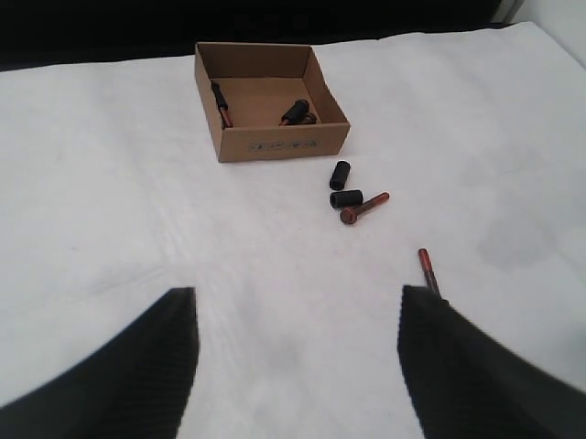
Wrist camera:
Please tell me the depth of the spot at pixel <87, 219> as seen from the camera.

Roughly 432 millimetres.

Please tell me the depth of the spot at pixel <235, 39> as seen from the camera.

Roughly 683 millimetres.

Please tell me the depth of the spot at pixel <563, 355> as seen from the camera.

Roughly 460 millimetres.

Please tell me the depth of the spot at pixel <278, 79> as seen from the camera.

Roughly 620 millimetres.

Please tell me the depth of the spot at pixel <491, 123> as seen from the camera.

Roughly 669 millimetres.

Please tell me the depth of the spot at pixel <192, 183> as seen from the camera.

Roughly 485 millimetres.

